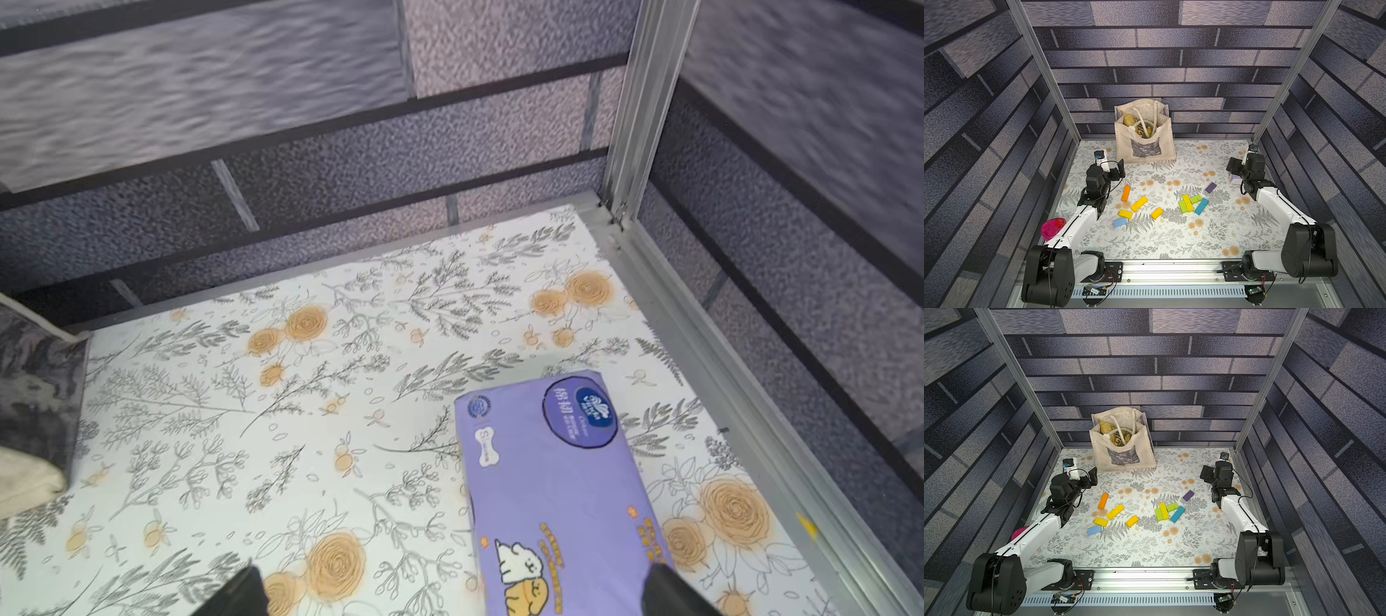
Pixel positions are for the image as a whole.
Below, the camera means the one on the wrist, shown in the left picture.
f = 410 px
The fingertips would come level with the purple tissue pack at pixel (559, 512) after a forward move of 9.2cm.
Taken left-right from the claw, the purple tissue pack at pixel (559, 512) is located 5.6cm right.
